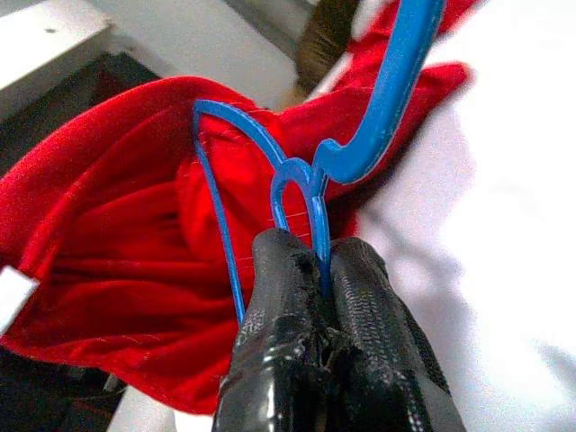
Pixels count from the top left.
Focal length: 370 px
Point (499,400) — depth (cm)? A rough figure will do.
Approx. 13cm
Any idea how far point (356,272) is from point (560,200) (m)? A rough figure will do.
Approx. 0.12m
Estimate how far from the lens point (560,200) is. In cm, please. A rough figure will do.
Approx. 15cm
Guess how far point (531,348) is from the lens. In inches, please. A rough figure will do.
Approx. 5in
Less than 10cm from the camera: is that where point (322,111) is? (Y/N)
N
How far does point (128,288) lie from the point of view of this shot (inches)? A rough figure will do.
Approx. 8in
